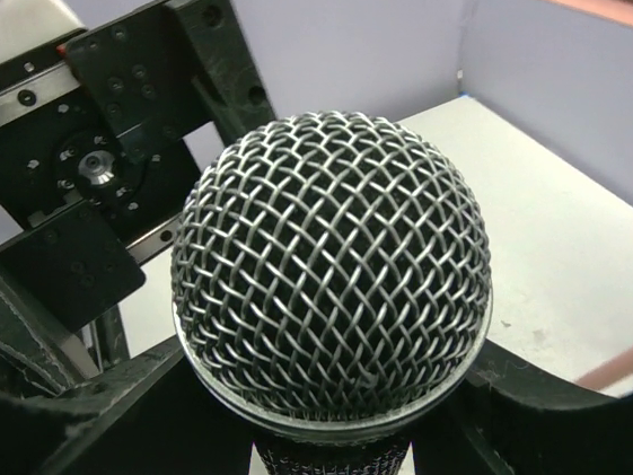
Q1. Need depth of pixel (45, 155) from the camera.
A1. around 19.4cm

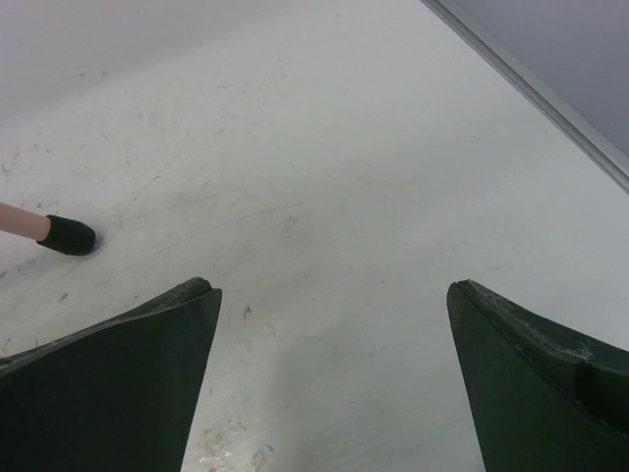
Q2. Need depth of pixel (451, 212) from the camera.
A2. around 23.9cm

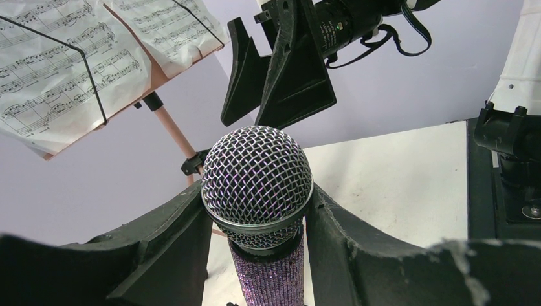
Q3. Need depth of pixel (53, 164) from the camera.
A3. around 62.0cm

